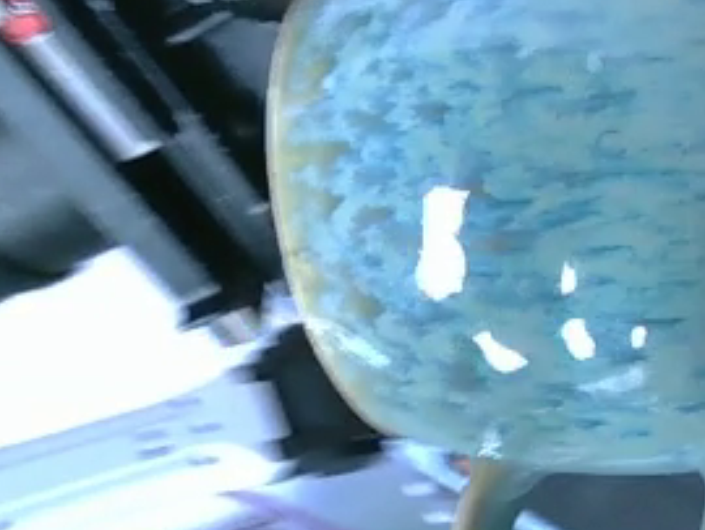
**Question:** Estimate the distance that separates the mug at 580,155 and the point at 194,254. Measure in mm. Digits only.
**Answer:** 111

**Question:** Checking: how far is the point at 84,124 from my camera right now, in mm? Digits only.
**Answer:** 204

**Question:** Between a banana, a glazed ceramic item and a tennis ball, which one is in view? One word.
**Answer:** ceramic

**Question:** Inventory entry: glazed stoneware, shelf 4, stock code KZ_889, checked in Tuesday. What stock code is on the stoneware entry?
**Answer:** KZ_889

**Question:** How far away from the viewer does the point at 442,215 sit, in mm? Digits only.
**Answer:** 131

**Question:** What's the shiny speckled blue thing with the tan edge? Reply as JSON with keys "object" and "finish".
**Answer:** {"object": "ceramic piece, likely a mug", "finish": "glossy mottled blue glaze"}

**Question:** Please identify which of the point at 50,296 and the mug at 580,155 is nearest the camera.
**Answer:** mug at 580,155

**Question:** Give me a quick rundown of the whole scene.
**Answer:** A glossy, mottled piece of glazed ceramic fills most of the right side, very close to the camera, with bright light reflections on it. Behind it on the left are blurry black and grey bar-like parts, one with a red end. The lower left is a washed-out white area.

